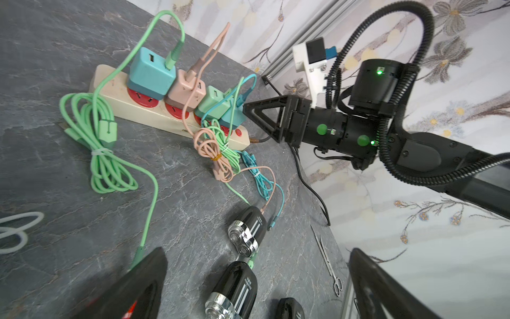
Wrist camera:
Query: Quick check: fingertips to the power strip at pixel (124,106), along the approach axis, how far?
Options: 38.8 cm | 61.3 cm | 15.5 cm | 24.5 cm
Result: 15.5 cm
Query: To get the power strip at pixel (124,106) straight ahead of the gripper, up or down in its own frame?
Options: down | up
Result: up
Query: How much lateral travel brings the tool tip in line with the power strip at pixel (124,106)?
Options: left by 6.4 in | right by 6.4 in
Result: left by 6.4 in
